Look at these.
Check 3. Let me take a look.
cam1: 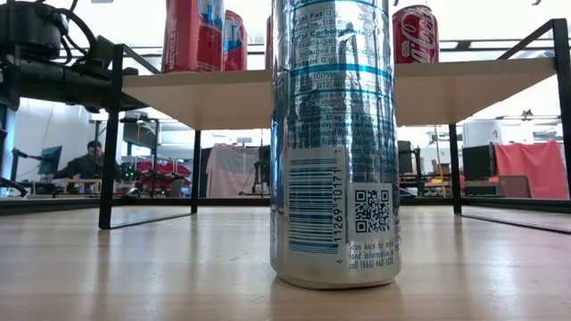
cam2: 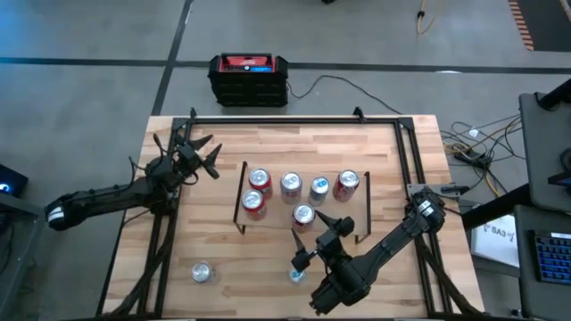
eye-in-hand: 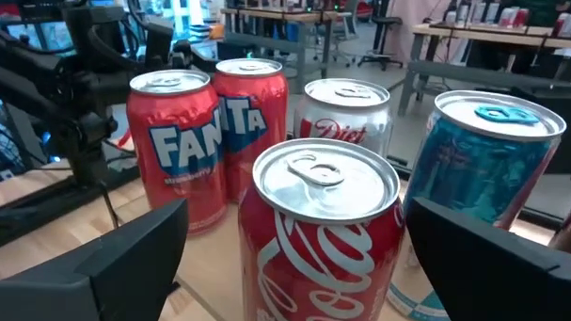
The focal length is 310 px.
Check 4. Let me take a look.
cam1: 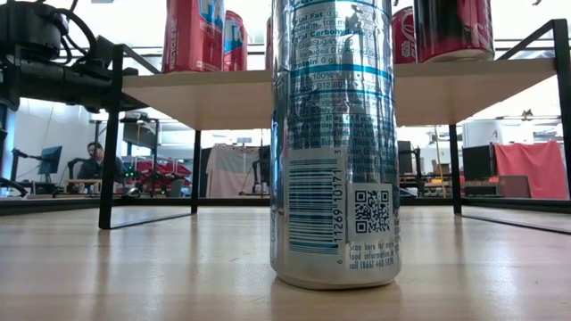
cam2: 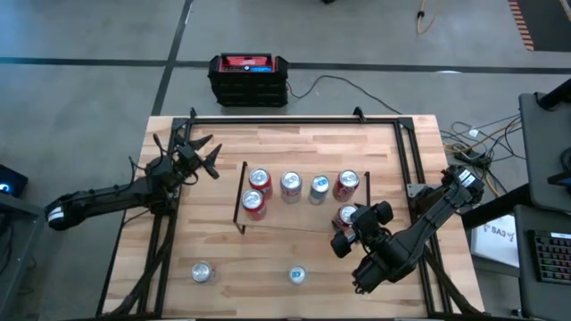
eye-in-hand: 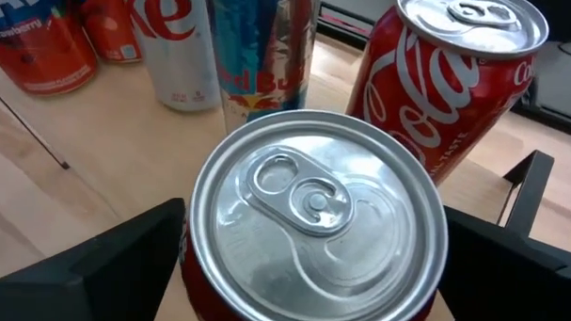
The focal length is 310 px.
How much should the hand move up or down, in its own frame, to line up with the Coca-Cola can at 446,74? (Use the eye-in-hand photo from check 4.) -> 5 centimetres up
